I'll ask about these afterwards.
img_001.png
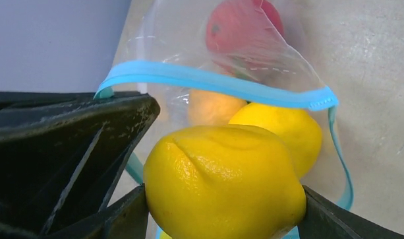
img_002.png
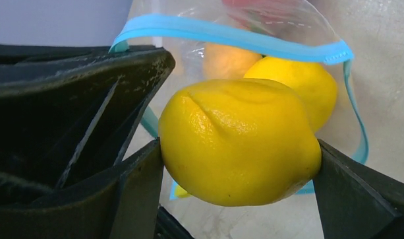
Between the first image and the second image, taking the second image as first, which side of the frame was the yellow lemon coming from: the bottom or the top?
The top.
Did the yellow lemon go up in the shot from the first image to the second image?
Yes.
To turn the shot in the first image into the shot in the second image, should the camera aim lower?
Yes.
